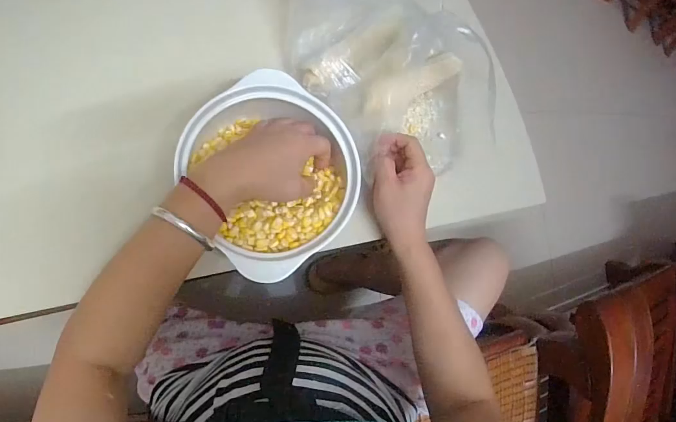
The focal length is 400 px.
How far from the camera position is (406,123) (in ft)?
1.608

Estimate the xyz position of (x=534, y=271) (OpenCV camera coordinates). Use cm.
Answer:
(62.9, 15.4, 112.3)

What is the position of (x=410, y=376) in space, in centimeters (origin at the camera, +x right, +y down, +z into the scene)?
(10.8, 21.2, 49.5)

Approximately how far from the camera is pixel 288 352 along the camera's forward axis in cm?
38.0

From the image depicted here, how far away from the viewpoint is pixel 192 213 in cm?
31.8

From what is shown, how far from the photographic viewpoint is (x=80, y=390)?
0.216 meters

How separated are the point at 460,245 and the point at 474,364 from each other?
0.924ft

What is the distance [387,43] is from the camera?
45.9 centimetres

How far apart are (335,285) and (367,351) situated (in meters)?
0.420

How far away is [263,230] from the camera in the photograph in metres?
0.366

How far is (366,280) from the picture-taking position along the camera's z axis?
92.8 cm

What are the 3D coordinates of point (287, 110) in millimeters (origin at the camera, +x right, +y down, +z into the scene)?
(-51, -112, 430)

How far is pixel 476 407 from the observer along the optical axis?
369 mm

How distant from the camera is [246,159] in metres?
0.331

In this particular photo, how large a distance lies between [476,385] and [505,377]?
35.3 centimetres
